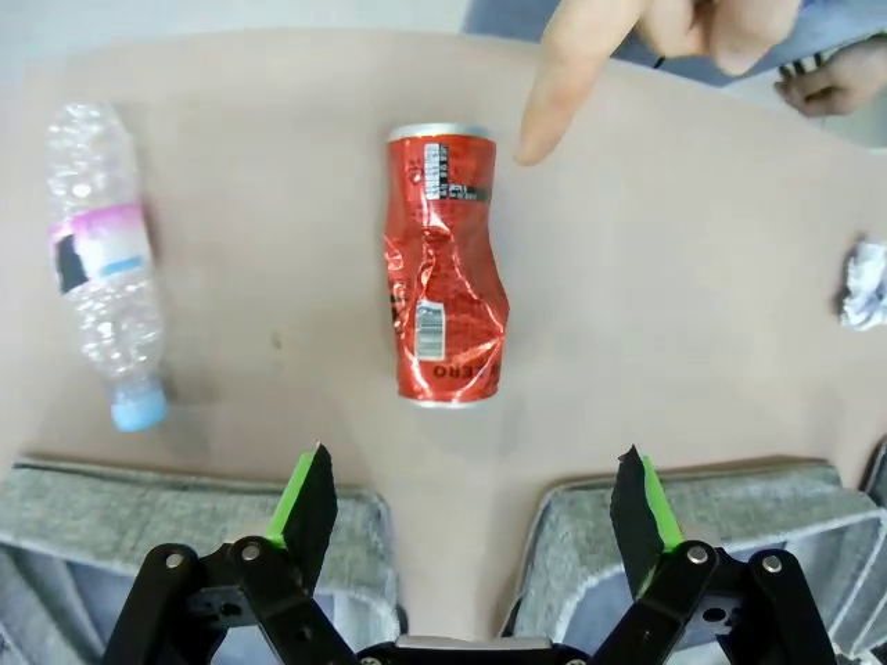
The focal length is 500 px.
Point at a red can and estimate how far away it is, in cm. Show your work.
Pixel: (444, 265)
Opposite edges: (432, 124), (456, 407)
Size in pixels = √((456 - 432)² + (407 - 124)²) = 284 px
True size ≈ 12.7 cm
Depth = focal length · true size / size in pixels = 500 · 12.7 / 284 = 22.4 cm
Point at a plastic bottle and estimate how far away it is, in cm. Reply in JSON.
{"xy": [104, 255], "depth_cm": 19.3}
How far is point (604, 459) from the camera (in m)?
0.303
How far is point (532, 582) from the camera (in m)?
0.289
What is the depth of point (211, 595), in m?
0.087
